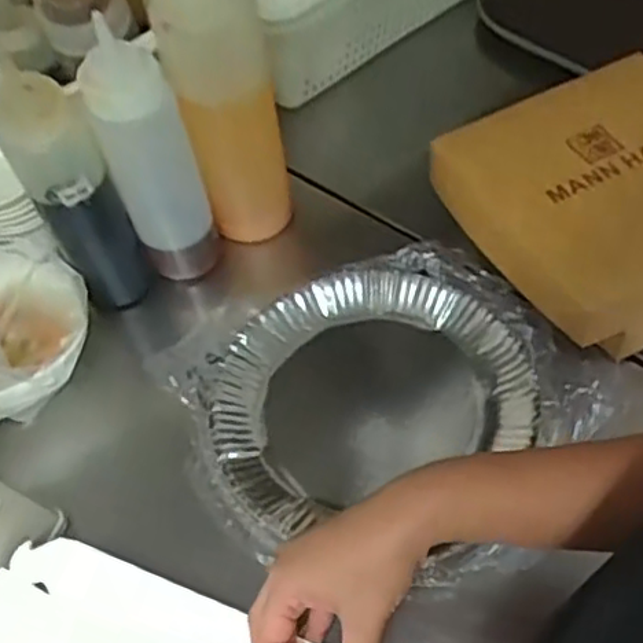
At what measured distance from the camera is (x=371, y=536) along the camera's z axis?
0.389 meters

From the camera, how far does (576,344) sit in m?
0.553

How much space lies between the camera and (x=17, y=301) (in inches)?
24.26

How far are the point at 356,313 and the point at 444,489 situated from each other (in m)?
0.232

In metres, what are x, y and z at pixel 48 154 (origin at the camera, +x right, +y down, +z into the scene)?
(-0.177, -0.105, 0.559)

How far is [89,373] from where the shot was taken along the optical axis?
64.6cm

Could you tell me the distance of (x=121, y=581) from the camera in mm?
497

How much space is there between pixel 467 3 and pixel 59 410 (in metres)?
0.619

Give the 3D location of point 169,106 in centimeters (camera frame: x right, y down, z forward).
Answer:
(-10.3, -14.5, 58.7)

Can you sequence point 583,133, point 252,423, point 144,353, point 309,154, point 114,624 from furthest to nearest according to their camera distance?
point 309,154
point 144,353
point 583,133
point 252,423
point 114,624

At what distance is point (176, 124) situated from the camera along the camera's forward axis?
597mm

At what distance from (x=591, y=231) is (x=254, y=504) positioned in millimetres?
299

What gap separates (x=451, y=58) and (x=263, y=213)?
1.172ft

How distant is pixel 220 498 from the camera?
1.721ft

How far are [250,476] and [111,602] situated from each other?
0.119 meters

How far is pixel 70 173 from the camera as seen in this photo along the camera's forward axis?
1.865 feet

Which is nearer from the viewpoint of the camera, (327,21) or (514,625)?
(514,625)

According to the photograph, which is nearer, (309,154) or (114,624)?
(114,624)

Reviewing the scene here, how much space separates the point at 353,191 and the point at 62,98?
38.5 centimetres

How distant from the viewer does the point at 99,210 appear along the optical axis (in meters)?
0.609

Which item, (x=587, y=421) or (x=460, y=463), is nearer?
(x=460, y=463)

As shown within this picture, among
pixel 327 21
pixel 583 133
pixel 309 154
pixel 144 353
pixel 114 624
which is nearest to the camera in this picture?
pixel 114 624

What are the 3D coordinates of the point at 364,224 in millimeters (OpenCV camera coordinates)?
(42, -84, 728)
